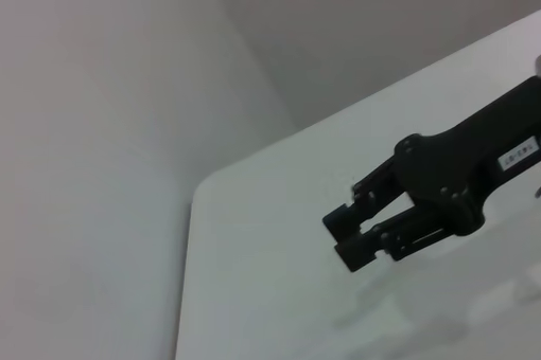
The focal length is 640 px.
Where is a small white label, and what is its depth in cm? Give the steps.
Pixel: (521, 153)
Opposite edges: (501, 164), (537, 142)
Size in the image = √((537 - 501)² + (164 - 142)²) = 42 px
Physical size ≈ 2.0 cm
Distance from the camera = focal length × physical size / size in the image = 640 × 2.0 / 42 = 30.5 cm
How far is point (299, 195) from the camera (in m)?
0.57
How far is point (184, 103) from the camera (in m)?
0.74
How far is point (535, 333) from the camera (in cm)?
37.3
